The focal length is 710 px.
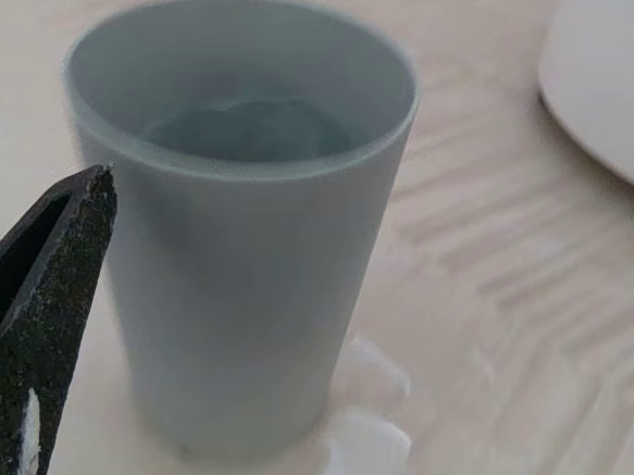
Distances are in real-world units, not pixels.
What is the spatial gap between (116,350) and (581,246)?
0.187 m

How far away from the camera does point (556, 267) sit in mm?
278

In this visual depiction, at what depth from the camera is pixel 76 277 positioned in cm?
10.2

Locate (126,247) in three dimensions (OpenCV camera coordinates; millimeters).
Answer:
(-41, 2, 150)

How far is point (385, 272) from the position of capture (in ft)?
0.867

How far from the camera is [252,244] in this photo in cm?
13.8

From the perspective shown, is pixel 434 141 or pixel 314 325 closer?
pixel 314 325

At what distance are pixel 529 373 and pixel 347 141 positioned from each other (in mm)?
111

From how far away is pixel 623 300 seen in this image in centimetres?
26.8

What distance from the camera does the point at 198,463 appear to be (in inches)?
7.70

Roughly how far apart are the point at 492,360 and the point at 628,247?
0.315 feet

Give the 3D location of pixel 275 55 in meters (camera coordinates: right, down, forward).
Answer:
(-0.011, -0.046, 0.177)

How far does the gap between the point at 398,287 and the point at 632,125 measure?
132mm

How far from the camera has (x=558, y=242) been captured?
290 mm

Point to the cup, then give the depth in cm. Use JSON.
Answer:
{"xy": [243, 252], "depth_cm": 14.0}

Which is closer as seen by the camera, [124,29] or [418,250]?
[124,29]

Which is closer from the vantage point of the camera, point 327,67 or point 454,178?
point 327,67

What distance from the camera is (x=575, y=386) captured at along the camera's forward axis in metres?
0.233
